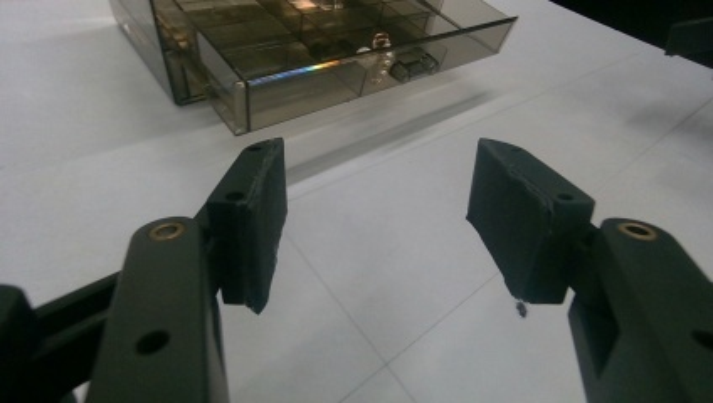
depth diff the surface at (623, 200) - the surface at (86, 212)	7.0 cm.
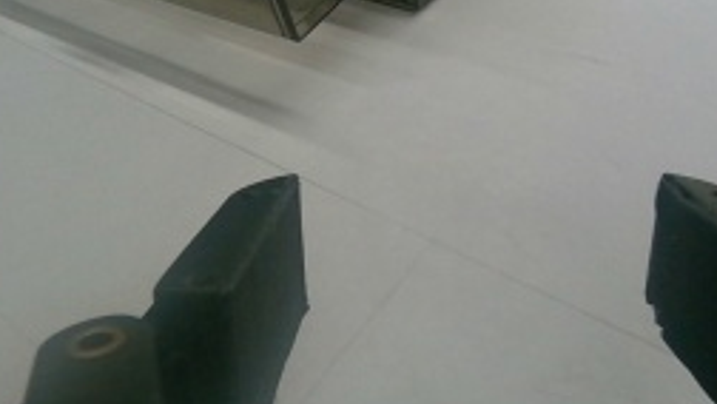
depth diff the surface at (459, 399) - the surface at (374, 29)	-12.0 cm.
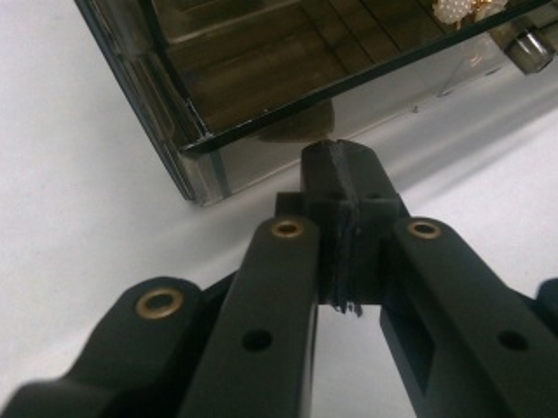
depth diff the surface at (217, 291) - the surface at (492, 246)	-6.5 cm.
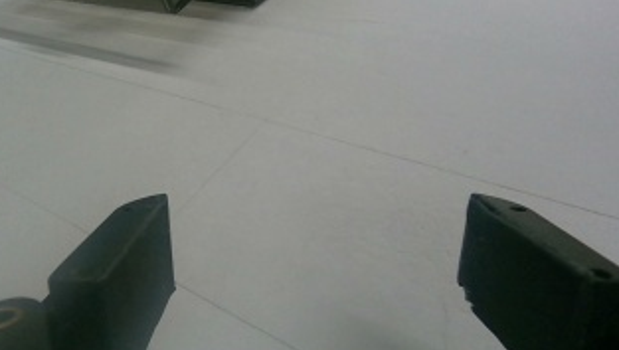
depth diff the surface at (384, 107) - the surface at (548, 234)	13.1 cm.
